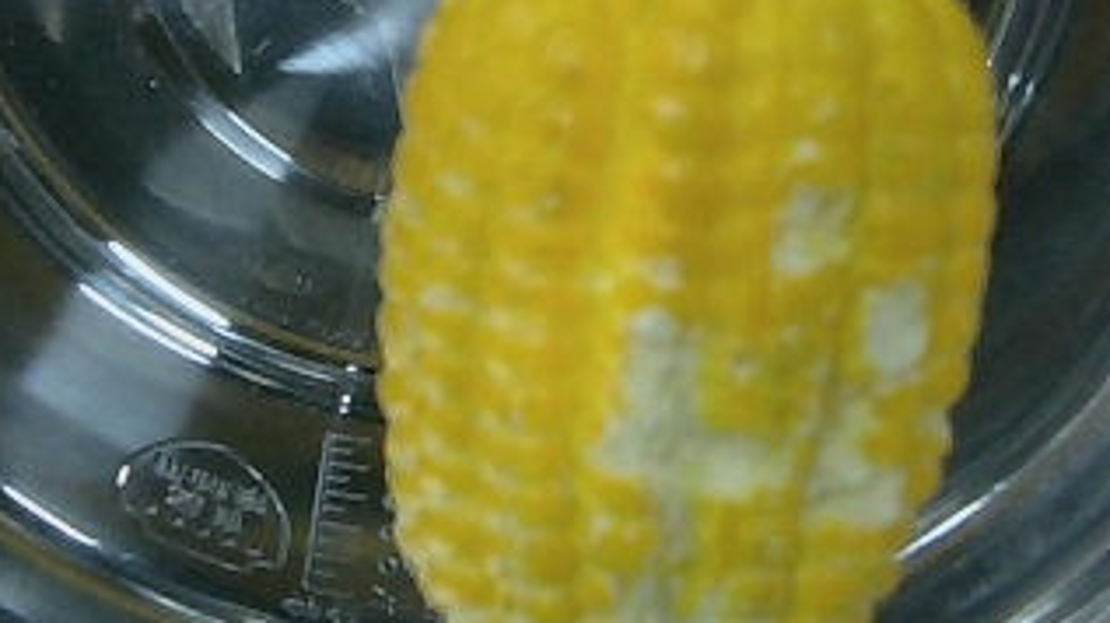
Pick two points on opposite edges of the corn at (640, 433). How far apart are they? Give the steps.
Actual size ≈ 4.6 cm
Opposite edges: (378, 386), (933, 487)
Size in pixels = √((933 − 378)² + (487 − 386)²) = 564 px
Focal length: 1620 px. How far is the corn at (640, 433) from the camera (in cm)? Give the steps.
Depth = focal length × actual size / size in pixels = 1620 × 4.6 / 564 = 13.2 cm
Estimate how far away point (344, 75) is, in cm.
29.6
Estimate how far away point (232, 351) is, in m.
0.287
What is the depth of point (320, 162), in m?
0.300
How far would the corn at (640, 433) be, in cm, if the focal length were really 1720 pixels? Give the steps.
Depth = focal length × actual size / size in pixels = 1720 × 4.6 / 564 = 14.0 cm
